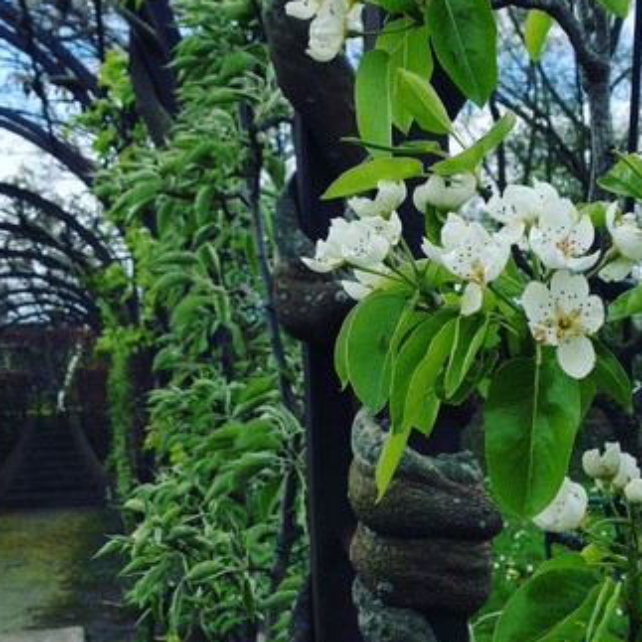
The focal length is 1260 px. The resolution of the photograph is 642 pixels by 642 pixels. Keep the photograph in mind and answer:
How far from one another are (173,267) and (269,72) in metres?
0.57

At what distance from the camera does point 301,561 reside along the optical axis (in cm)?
282

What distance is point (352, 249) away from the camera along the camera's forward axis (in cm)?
81

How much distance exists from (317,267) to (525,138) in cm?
1343

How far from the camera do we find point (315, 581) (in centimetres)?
153

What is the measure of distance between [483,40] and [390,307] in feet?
0.64

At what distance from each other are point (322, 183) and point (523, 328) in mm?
772

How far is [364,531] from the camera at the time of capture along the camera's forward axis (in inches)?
48.0

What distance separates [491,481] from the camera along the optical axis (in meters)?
0.72

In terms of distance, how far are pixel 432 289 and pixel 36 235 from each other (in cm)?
929

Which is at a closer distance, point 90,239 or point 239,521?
point 239,521

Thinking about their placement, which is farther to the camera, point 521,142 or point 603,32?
point 521,142

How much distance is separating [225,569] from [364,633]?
1.25 meters

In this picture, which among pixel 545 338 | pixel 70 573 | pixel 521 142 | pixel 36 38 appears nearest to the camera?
pixel 545 338

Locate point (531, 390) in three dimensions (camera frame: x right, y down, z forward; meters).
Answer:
(0.12, 0.04, 0.73)

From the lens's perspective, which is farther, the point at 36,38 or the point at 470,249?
the point at 36,38

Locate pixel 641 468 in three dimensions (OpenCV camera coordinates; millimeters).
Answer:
(231, 106, 906)

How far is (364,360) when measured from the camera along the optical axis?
0.84 m

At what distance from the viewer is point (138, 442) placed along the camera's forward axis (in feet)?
23.5

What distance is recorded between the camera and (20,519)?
15.3m

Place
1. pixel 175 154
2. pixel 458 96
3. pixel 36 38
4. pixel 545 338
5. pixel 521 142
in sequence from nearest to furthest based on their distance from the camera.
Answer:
pixel 545 338, pixel 458 96, pixel 175 154, pixel 36 38, pixel 521 142

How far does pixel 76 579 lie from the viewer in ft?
33.9

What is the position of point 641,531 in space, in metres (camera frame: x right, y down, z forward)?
(0.21, 0.14, 0.82)
